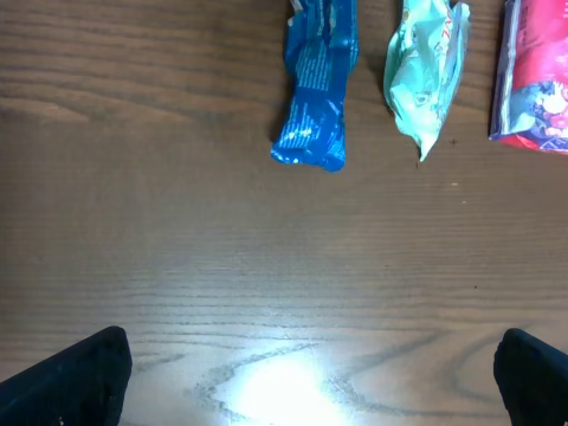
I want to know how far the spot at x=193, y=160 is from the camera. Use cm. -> 30 cm
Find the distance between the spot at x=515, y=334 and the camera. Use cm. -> 9 cm
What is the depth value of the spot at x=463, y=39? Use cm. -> 29 cm
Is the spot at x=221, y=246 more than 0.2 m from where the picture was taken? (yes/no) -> yes
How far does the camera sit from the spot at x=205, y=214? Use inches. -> 12 in
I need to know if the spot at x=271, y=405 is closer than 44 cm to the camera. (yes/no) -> yes
